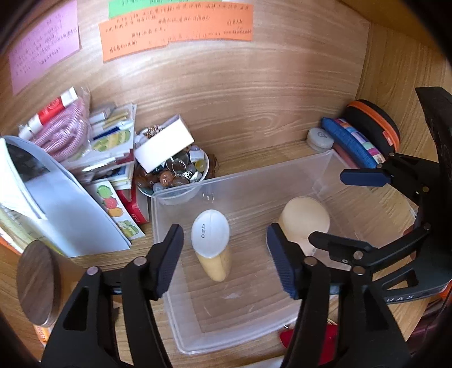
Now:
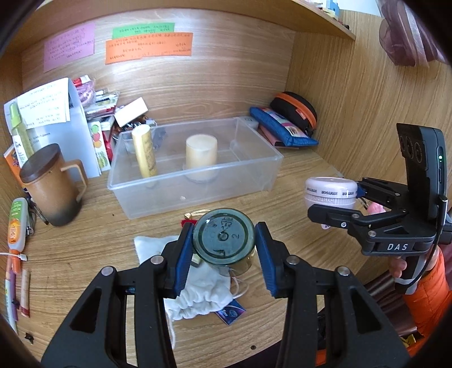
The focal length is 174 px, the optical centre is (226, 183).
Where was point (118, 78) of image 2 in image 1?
[129, 82]
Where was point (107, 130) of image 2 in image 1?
[127, 189]
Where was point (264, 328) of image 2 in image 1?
out of view
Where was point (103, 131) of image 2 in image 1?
[119, 190]
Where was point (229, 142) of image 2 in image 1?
[313, 181]
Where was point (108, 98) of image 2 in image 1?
[116, 128]
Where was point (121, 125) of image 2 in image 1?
[148, 170]
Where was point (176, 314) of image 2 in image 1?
out of view
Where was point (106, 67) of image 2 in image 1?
[106, 66]
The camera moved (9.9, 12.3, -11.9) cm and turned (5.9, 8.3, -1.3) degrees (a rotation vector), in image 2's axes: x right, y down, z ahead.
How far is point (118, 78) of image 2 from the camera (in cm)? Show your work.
Match in image 1: (129, 82)
Lens distortion: too large to triangulate
Depth by eye: about 29.1 cm
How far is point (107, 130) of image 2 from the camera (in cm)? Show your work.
Match in image 1: (127, 189)
Lens distortion: too large to triangulate
Depth by eye: about 27.6 cm
